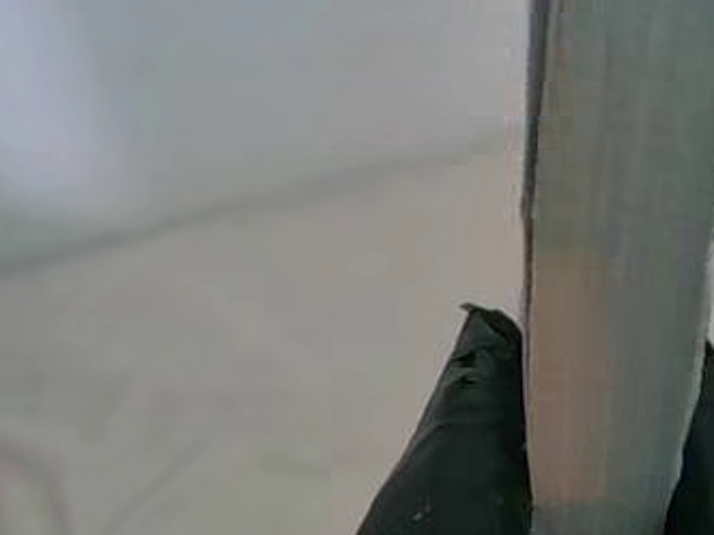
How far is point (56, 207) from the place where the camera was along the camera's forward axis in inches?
35.37

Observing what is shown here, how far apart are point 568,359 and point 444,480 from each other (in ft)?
0.043

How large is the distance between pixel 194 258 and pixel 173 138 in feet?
0.404

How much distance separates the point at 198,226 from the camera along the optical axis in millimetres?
922

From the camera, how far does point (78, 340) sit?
81.7 cm

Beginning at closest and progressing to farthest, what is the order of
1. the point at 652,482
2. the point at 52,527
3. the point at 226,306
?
the point at 652,482, the point at 52,527, the point at 226,306

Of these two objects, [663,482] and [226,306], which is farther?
[226,306]

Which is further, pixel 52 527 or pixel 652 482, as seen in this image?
pixel 52 527

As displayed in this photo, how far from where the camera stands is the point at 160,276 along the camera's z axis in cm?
86.4

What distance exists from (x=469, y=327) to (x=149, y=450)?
0.625 m

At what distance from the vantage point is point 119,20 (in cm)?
83.6

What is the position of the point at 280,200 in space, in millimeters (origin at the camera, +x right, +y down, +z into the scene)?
(-79, -70, 938)

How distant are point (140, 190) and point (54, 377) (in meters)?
0.215

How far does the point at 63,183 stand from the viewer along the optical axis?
35.02 inches

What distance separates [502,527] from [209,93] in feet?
2.808

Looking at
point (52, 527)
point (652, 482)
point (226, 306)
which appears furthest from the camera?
point (226, 306)

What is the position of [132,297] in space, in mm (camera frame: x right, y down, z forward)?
(-206, 28, 846)

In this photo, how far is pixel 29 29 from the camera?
829mm

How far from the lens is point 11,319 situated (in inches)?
33.66

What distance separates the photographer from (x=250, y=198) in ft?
3.105

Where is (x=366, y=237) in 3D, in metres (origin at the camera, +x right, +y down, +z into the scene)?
(0.010, -0.029, 0.855)

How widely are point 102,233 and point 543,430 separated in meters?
0.897
